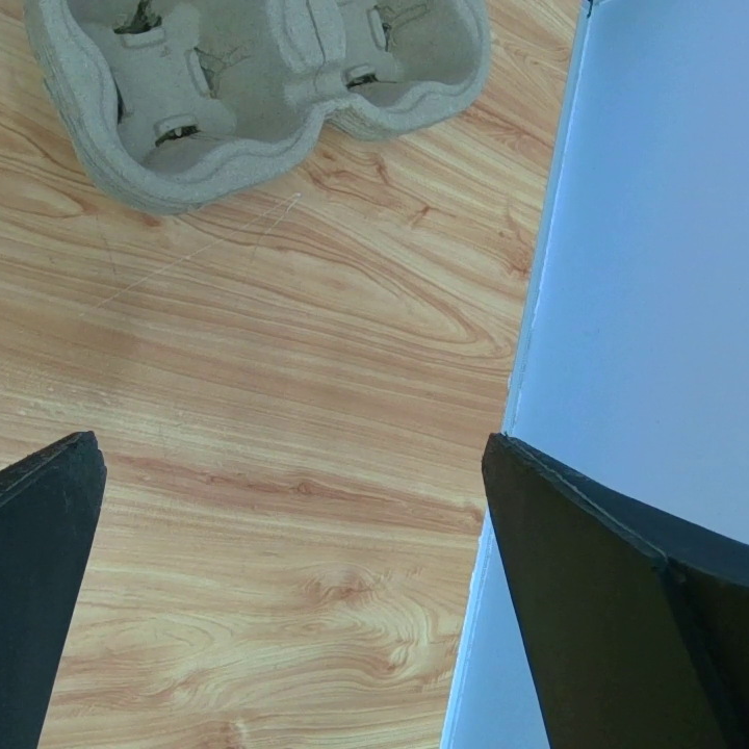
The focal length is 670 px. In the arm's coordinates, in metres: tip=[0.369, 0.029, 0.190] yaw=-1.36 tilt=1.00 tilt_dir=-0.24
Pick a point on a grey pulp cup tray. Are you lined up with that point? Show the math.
Grey pulp cup tray: at (250, 78)
Where the gripper would land if lowered vertically: (78, 405)
Error right in the picture ~ 0.060 m
Error up in the picture ~ 0.138 m
Picture right, in the arm's axes = (cos(yaw), sin(yaw)) = (cos(-1.36), sin(-1.36)) = (0.209, -0.978)
Picture up, in the arm's axes = (-sin(yaw), cos(yaw)) = (0.978, 0.209)
Move = error right * picture right + error up * picture up = 0.060 * (0.209, -0.978) + 0.138 * (0.978, 0.209) = (0.148, -0.030) m
Target = tip + move = (0.369, 0.029) + (0.148, -0.030) = (0.517, -0.001) m
Distance to move = sqrt(0.148**2 + (-0.030)**2) = 0.151 m
Lined up (within 0.02 m)? 0.151 >= 0.02, so no
